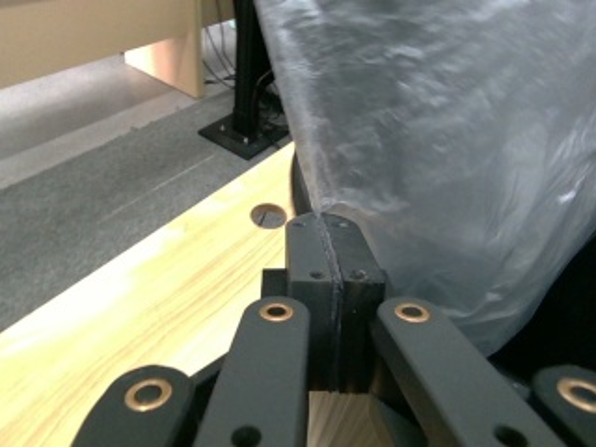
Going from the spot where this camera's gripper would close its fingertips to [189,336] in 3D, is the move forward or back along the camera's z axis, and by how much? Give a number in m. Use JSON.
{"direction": "forward", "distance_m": 0.293}

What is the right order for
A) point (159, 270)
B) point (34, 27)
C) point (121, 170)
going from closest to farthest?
point (159, 270), point (34, 27), point (121, 170)

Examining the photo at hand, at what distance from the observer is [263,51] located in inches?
63.77

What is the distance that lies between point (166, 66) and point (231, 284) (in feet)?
6.37

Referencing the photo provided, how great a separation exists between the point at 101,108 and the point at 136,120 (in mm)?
202

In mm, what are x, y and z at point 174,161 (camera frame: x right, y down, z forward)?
(-511, -258, 1650)

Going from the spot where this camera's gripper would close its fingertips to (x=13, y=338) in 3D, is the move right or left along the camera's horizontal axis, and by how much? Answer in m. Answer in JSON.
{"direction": "left", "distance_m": 0.283}

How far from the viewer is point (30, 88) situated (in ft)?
6.40

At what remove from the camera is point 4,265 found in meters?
1.20

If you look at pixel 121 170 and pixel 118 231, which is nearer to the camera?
pixel 118 231

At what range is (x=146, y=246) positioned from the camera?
0.48 metres

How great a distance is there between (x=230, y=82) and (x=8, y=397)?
2040mm

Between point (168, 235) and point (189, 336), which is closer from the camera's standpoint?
point (189, 336)

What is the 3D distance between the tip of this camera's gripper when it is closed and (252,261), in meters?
0.38

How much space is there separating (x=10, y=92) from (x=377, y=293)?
2397 millimetres

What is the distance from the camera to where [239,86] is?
1.68 metres

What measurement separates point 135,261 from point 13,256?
3.410ft

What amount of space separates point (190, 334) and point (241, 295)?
0.07 m

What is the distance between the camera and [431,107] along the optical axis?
130mm

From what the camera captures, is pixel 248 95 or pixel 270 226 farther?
pixel 248 95

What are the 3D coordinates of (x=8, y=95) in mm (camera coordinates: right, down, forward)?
(-1390, -613, 1874)

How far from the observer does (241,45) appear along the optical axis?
5.141ft

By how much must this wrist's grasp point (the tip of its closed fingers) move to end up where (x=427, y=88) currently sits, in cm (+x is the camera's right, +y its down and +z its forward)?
(3.6, -5.0, 1.6)

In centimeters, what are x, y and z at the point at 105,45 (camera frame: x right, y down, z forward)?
(-76.0, -70.2, 155.7)

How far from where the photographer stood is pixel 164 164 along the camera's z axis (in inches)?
64.18

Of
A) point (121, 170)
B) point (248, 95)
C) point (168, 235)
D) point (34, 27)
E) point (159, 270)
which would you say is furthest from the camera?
point (248, 95)

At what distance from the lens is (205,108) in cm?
197.0
